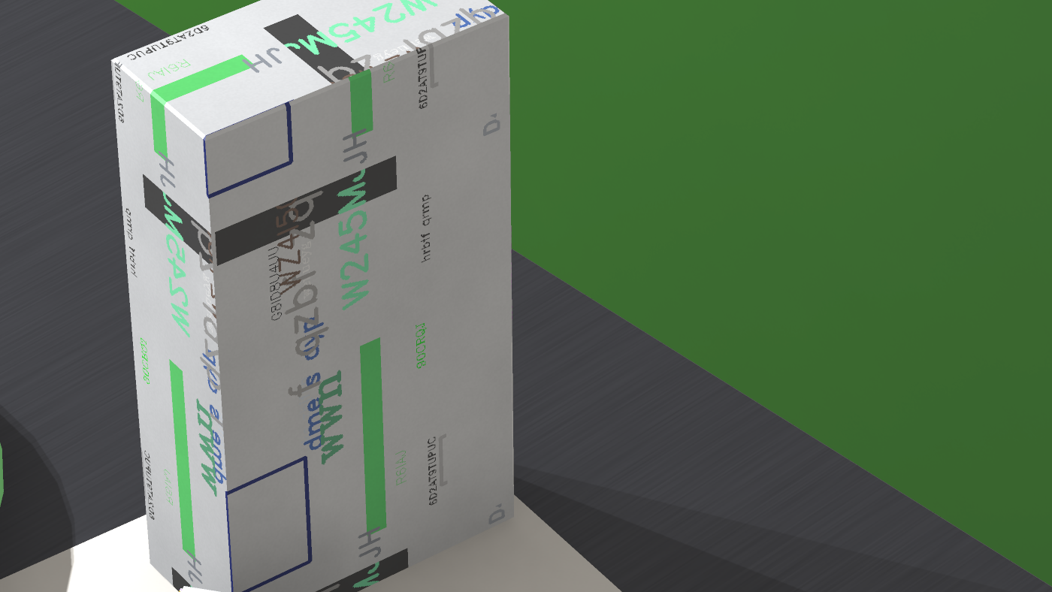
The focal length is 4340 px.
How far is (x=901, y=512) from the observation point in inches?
47.90

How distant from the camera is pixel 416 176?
44.12 inches

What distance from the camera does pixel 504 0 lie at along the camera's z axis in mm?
1447

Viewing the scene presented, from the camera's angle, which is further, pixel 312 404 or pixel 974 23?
pixel 974 23

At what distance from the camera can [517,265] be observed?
4.294ft

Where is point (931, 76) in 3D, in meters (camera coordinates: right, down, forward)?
(0.122, -0.066, 1.301)

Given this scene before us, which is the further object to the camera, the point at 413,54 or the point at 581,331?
the point at 581,331

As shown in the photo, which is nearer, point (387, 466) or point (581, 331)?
point (387, 466)

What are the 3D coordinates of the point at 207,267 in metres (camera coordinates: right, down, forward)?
(-0.080, -0.007, 1.095)

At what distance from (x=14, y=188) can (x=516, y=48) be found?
19.7cm

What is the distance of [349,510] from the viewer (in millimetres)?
1170

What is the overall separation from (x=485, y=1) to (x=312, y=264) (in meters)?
0.081

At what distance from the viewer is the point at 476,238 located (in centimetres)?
114.7

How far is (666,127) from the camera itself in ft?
4.628

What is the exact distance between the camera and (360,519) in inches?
46.25

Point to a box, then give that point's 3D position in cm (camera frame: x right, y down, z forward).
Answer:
(320, 288), at (-5.3, -0.2, 112.0)

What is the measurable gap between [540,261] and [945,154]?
0.224 meters

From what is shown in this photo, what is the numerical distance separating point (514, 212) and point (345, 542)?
33.8 cm
